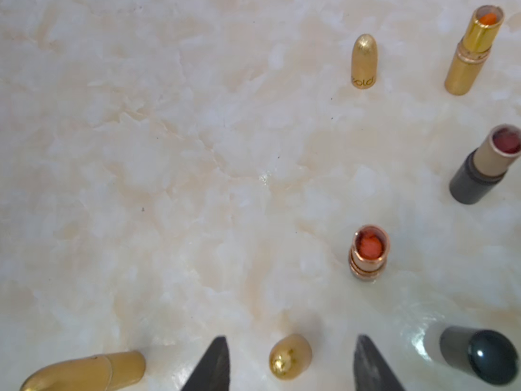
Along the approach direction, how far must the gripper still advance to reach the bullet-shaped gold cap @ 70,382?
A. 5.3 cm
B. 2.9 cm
B.
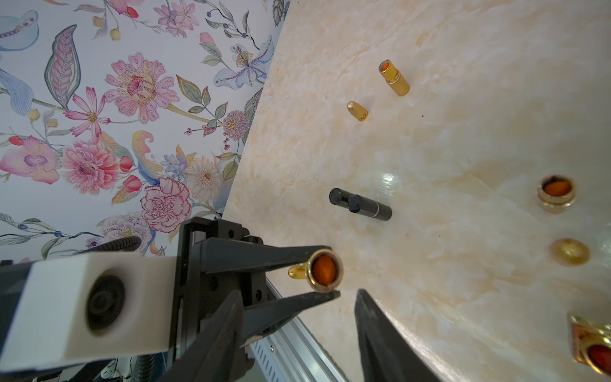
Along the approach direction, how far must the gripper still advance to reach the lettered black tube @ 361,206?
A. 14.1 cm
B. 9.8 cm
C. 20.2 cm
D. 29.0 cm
A.
